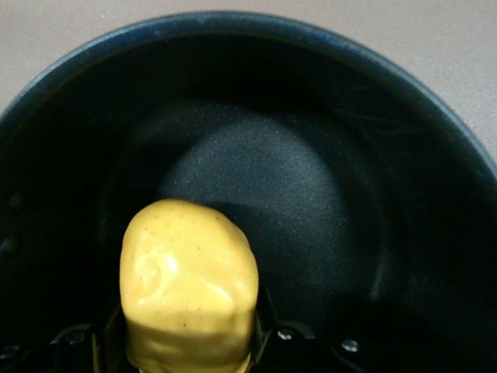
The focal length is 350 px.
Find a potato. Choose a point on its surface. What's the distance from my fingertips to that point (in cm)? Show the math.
Where the fingertips would meet: at (190, 303), depth ≈ 16.4 cm
Potato: at (188, 289), depth ≈ 11.5 cm
Forward = object depth − fingertip depth = 11.5 − 16.4 = -4.9 cm
Right of the fingertips ≈ 0.2 cm
Down from the fingertips ≈ -2.2 cm
Straight-line distance = √(forward² + right² + down²) = √((-4.9)² + 0.2² + (-2.2)²) = 5.4 cm
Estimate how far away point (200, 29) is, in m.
0.091
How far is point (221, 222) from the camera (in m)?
0.126
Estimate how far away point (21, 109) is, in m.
0.103
